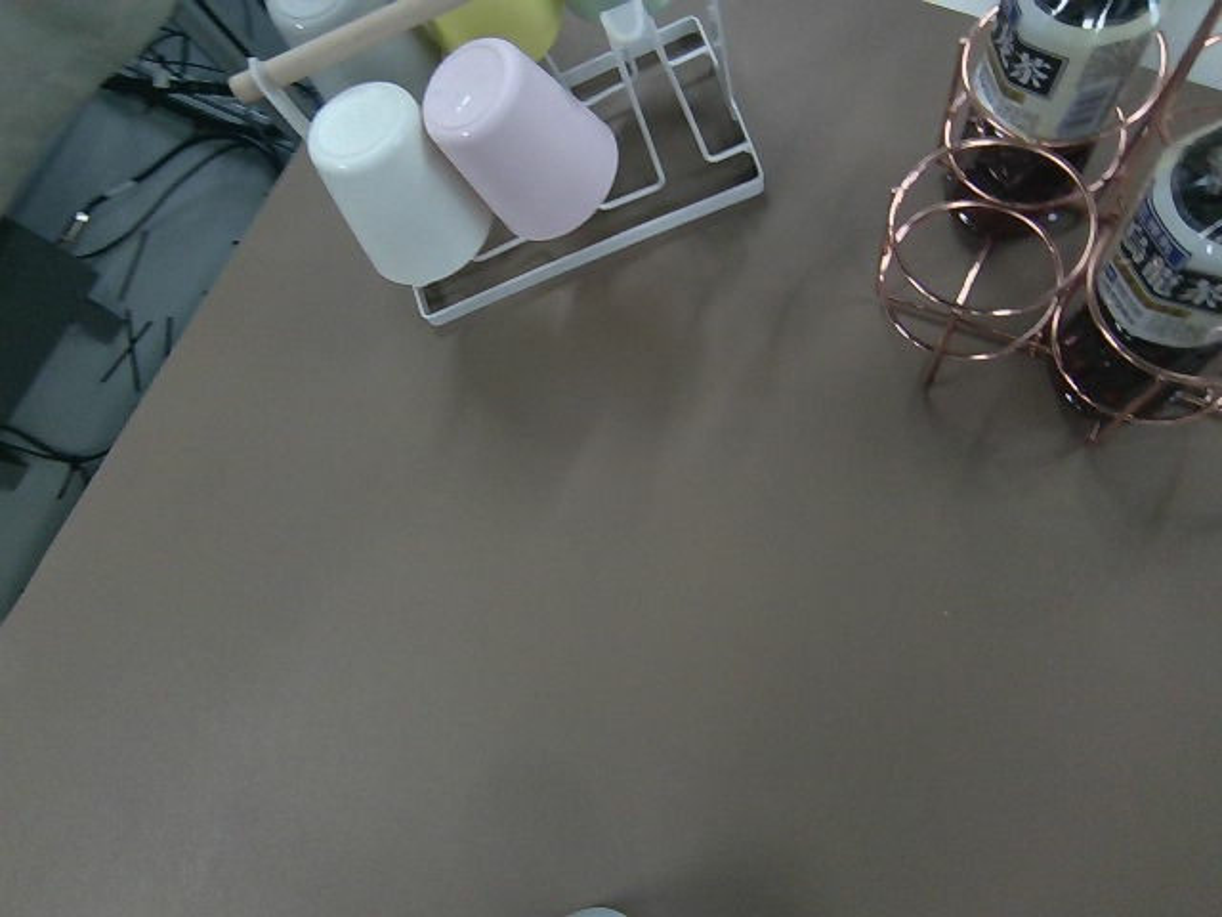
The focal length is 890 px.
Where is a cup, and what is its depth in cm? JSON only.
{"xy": [537, 153], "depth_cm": 42.9}
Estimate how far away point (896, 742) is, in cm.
45.2
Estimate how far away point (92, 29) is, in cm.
98.8
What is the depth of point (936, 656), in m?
0.457
